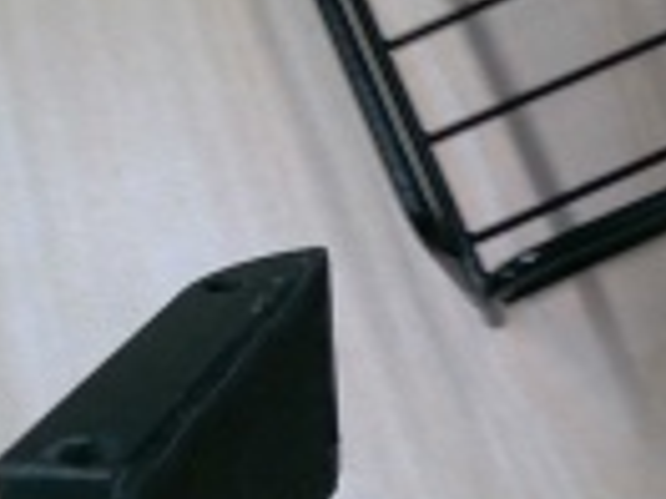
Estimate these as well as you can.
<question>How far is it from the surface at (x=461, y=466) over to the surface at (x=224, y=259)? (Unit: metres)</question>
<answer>0.059 m</answer>
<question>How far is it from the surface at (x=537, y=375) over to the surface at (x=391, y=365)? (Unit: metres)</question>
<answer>0.026 m</answer>
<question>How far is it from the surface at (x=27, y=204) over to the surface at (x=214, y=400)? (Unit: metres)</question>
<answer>0.160 m</answer>
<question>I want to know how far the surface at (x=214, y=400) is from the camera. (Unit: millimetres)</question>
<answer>79 mm</answer>
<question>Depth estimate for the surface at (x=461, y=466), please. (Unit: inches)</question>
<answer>7.4 in</answer>
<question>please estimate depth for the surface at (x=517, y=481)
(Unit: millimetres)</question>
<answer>183 mm</answer>
